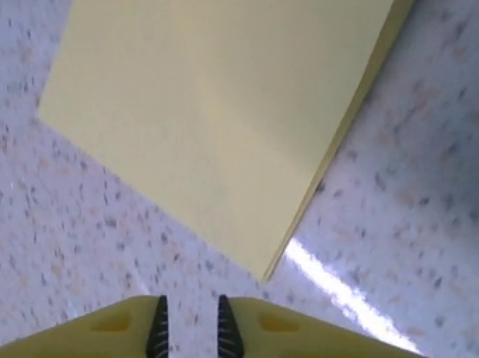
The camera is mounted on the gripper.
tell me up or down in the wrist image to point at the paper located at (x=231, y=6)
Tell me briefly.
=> In the picture, up.
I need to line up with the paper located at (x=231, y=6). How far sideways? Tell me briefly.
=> Best guess: 0.01 metres to the right.
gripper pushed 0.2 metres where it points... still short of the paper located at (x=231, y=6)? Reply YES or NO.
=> NO
